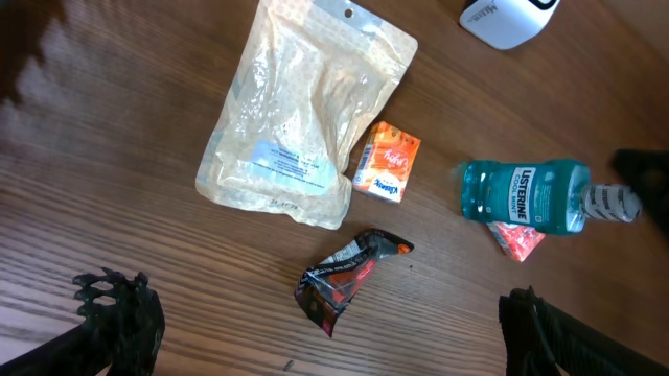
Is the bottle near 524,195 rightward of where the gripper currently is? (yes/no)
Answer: yes
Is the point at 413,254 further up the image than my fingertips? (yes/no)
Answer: Yes.
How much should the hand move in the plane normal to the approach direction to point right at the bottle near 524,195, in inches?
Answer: The gripper should go 7.7 inches to the right and 3.4 inches down.
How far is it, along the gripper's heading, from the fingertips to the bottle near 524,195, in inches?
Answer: 9.4 inches ahead.
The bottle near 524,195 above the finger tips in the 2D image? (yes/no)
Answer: Yes.
